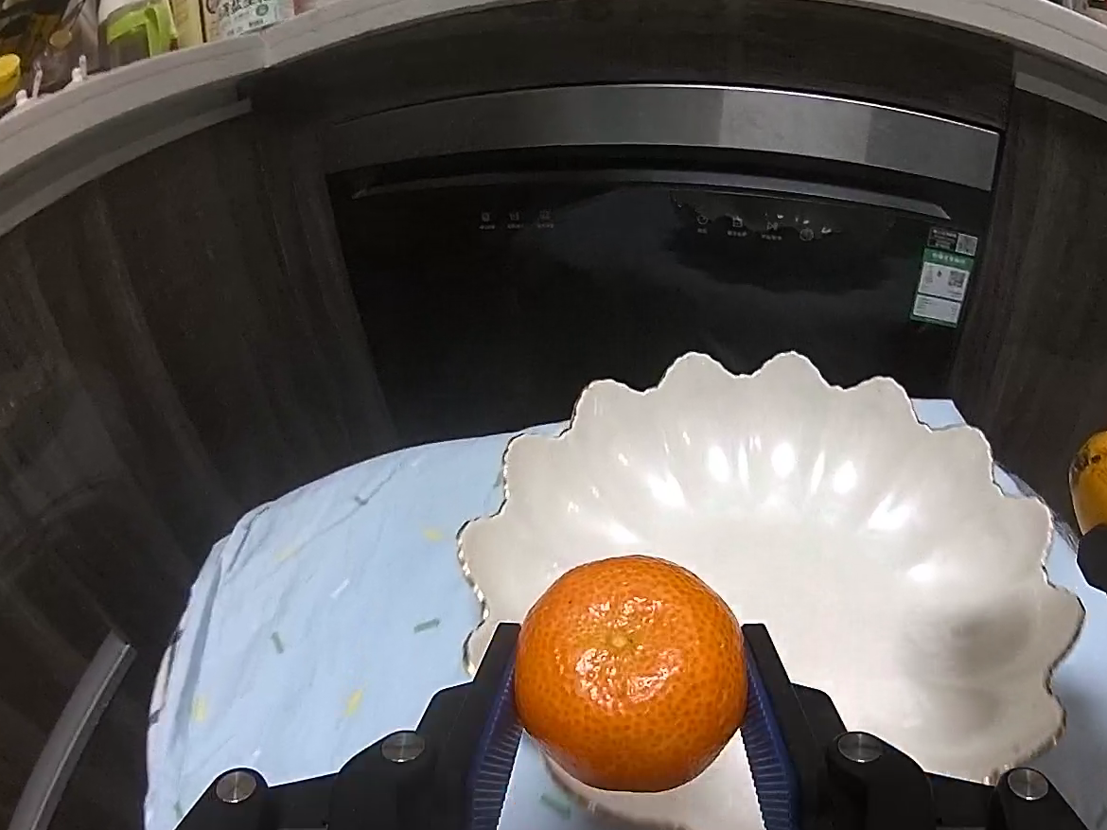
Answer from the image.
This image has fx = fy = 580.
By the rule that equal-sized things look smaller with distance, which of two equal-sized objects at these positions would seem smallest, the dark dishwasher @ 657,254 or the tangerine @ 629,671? the dark dishwasher
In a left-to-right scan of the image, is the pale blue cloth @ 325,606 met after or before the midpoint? before
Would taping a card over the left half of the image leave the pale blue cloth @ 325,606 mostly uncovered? no
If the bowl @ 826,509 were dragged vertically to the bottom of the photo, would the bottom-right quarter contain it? yes
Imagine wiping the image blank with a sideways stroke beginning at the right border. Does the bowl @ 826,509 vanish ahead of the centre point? yes
